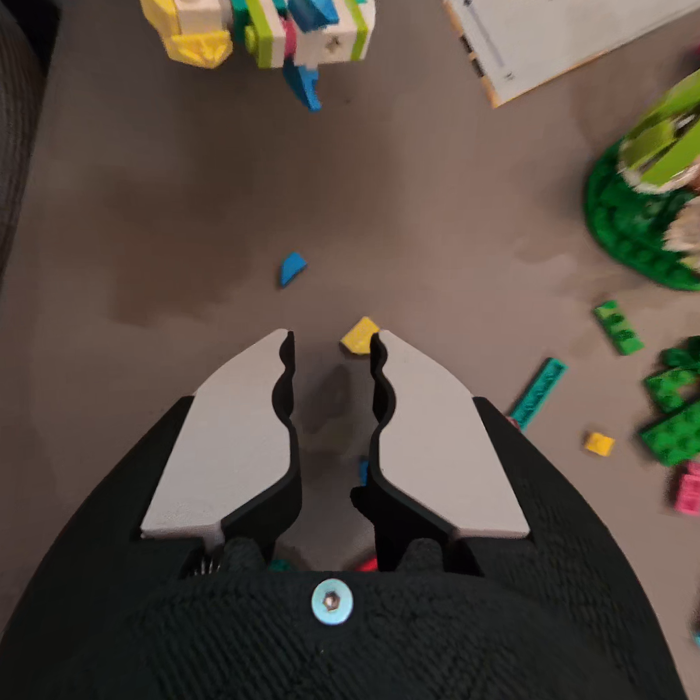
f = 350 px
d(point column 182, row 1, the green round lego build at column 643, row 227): 7.0 in
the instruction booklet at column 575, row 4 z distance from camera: 6.6 in
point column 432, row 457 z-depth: 3.0 in
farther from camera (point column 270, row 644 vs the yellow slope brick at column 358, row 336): The yellow slope brick at column 358, row 336
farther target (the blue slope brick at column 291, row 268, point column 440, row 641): The blue slope brick at column 291, row 268
